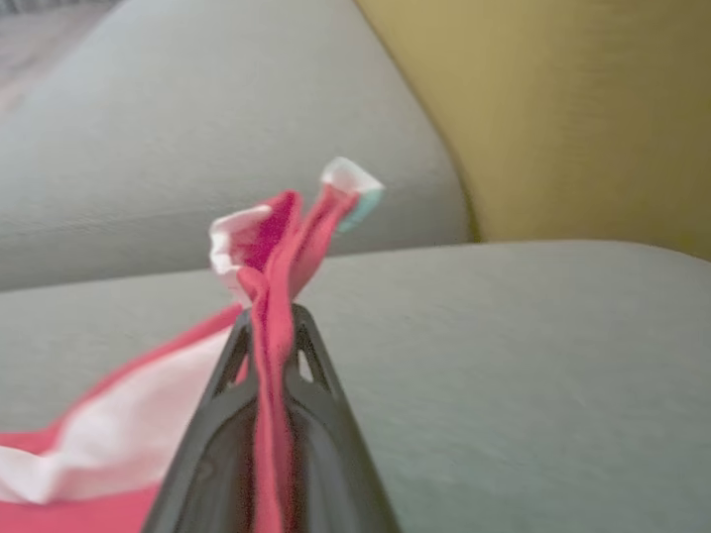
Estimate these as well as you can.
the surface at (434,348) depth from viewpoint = 24.9 cm
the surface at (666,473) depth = 20.2 cm
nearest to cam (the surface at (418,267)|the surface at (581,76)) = The surface at (418,267)
